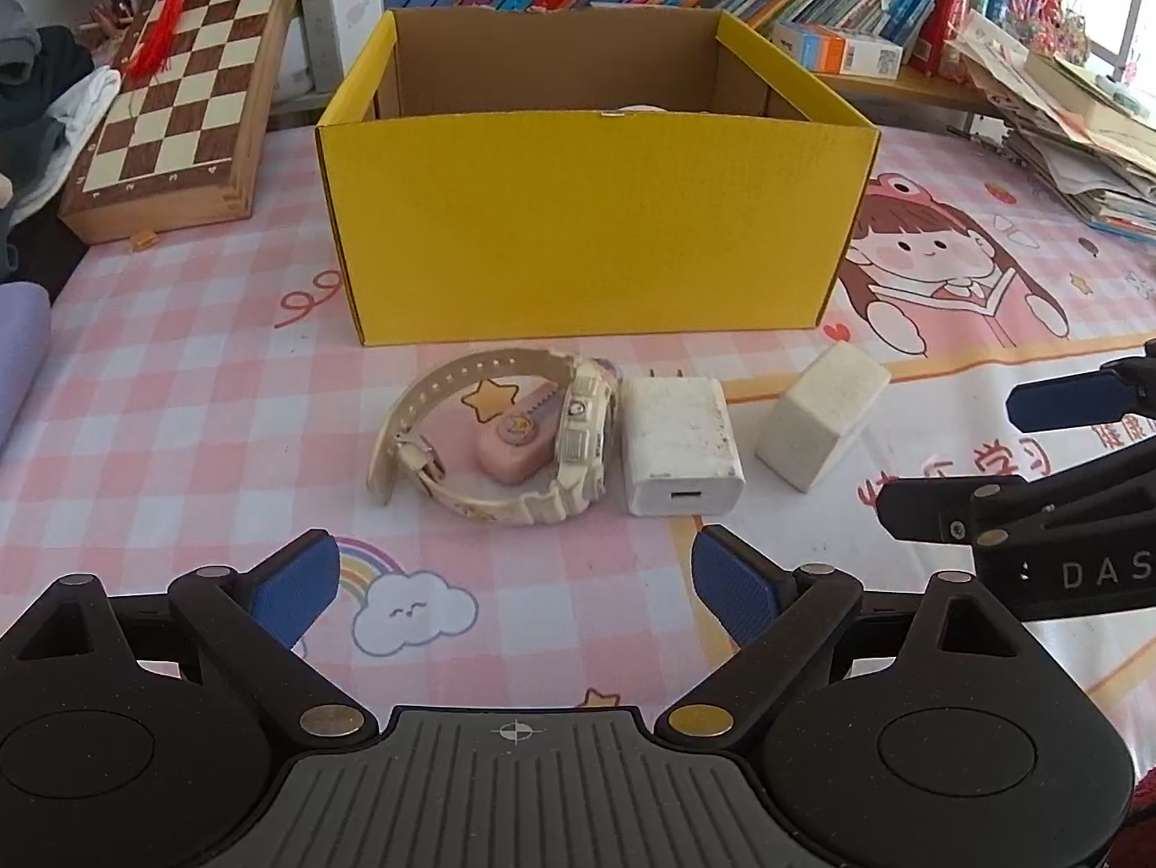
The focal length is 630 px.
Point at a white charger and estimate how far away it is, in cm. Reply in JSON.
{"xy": [677, 447], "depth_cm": 22.8}
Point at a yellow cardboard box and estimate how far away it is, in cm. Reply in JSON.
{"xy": [592, 222], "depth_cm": 25.8}
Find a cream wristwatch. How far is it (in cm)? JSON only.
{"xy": [580, 430], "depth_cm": 21.1}
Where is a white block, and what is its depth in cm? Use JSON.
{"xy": [821, 425], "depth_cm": 21.8}
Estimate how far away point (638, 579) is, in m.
0.219
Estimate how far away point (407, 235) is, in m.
0.257
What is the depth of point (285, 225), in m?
0.385
